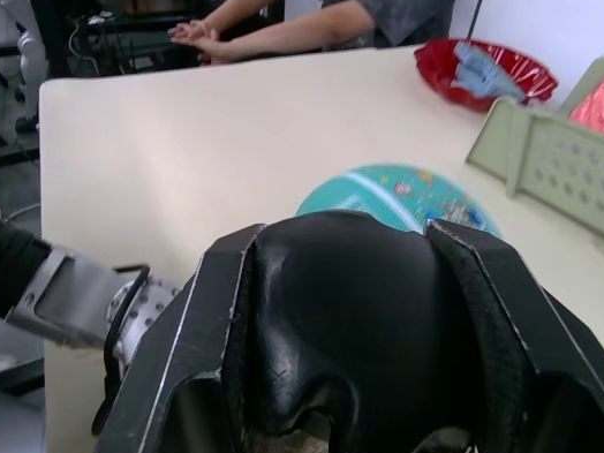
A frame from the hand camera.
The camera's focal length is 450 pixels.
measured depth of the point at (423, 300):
3 in
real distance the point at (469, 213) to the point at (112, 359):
10 in
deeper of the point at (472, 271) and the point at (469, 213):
The point at (469, 213)
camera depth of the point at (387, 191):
12 in
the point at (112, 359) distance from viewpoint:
12 in
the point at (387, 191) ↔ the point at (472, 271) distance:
9 in
